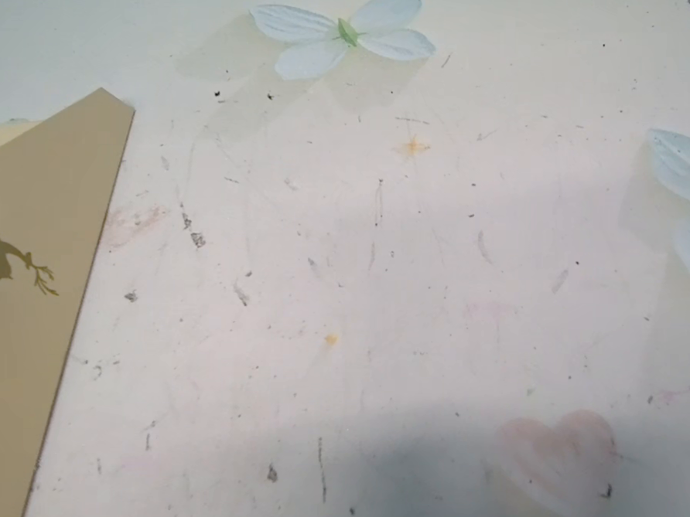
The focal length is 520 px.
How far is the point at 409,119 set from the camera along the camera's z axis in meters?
0.260

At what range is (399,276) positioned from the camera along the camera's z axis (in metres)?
0.204

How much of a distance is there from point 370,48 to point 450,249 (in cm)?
14.7

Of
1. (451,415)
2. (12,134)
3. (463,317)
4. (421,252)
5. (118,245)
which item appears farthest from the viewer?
(12,134)

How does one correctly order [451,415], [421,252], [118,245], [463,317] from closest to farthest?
[451,415] < [463,317] < [421,252] < [118,245]

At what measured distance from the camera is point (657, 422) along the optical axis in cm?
15.3

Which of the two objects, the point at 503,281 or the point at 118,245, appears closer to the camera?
the point at 503,281

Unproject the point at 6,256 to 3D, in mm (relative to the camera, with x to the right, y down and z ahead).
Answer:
(-116, 0, 208)

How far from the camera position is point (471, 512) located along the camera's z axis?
0.486 feet

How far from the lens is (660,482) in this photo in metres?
0.143

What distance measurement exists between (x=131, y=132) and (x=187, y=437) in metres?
0.162

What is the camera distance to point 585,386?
164mm

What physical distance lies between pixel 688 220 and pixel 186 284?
20.6cm

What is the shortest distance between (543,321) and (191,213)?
0.154m

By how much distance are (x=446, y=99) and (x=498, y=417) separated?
0.163m

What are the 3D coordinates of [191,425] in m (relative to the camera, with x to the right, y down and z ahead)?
(-0.048, 0.052, 0.181)

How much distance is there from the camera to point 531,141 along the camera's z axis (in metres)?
0.240

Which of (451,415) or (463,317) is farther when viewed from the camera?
(463,317)

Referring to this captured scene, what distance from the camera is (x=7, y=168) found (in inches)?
8.86

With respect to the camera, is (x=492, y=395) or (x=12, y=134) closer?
(x=492, y=395)

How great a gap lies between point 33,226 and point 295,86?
0.136 meters

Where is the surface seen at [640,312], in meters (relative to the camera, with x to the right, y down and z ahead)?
(0.110, 0.019, 0.177)

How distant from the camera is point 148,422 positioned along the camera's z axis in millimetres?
185
